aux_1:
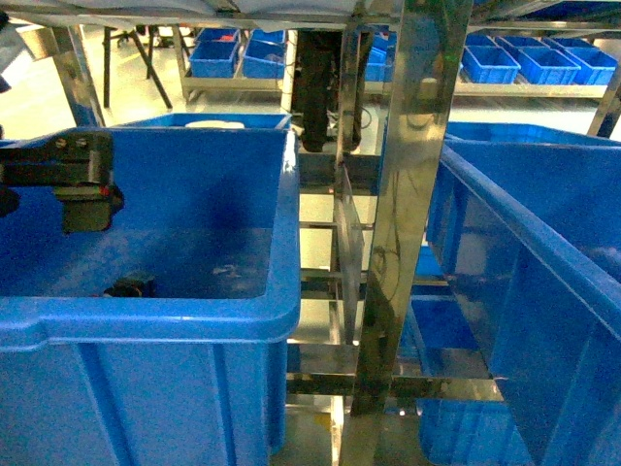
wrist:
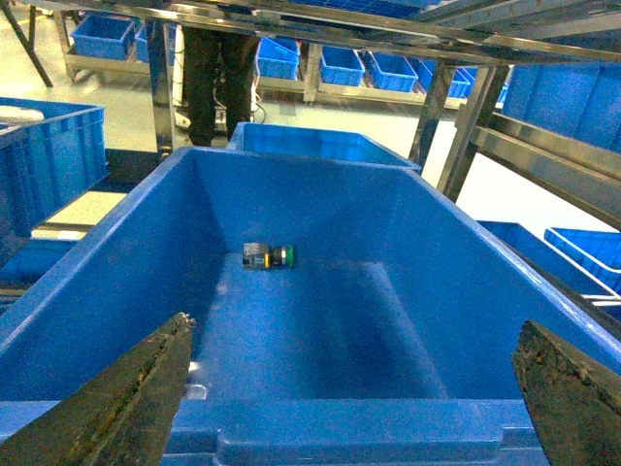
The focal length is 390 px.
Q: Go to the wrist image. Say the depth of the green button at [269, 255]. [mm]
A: 604 mm
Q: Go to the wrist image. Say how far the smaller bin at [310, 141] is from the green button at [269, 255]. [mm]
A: 501 mm
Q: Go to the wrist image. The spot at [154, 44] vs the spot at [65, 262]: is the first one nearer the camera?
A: nope
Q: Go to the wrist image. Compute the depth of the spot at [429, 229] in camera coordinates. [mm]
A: 501 mm
